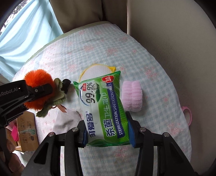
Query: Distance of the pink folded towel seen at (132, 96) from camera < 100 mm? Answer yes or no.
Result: no
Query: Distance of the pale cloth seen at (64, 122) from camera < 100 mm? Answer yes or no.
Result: no
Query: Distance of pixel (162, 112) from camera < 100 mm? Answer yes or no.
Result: no
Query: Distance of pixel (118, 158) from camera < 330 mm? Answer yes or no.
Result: yes
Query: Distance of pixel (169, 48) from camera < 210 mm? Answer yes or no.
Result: no
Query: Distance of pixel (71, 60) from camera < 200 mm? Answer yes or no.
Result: no
